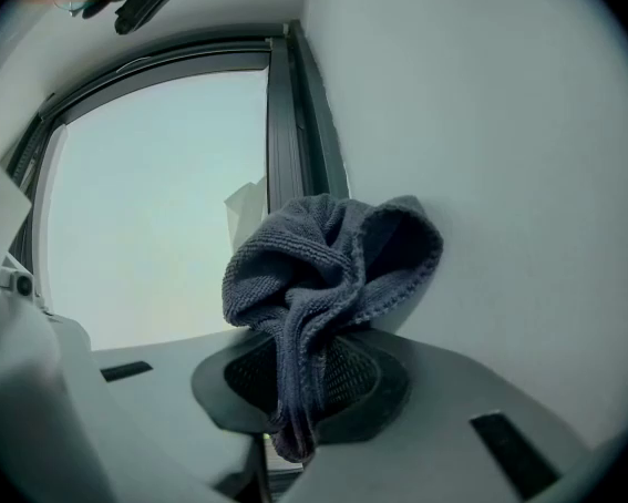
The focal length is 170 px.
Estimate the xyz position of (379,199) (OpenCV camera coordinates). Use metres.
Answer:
(0.043, -0.033, 0.102)

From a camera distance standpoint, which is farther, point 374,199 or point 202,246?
point 202,246

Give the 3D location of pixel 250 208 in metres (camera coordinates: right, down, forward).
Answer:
(-0.096, -0.064, 0.239)

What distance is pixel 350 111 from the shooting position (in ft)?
0.372

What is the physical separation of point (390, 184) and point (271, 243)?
0.254 feet

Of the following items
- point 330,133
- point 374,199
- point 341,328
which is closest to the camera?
point 341,328

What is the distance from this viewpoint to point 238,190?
0.264 meters

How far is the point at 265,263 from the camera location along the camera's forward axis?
90 mm

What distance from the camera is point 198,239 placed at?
10.44 inches

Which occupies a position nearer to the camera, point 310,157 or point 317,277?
point 317,277

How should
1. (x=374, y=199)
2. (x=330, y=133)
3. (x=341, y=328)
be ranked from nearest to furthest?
(x=341, y=328) < (x=374, y=199) < (x=330, y=133)

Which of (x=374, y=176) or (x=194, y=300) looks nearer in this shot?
(x=374, y=176)

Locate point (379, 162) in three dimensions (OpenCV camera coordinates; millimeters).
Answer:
(43, -57, 96)

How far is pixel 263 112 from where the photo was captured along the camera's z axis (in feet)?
0.983

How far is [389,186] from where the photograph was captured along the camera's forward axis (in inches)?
3.63

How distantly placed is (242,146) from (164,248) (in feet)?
0.829

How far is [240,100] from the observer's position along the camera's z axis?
28.7 cm

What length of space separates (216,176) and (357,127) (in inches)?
11.03

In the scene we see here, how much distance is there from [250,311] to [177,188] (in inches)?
12.76

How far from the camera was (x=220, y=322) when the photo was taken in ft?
0.886

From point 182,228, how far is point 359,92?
333mm

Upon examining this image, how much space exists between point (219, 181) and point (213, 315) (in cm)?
25.0

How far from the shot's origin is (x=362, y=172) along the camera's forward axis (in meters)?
0.114
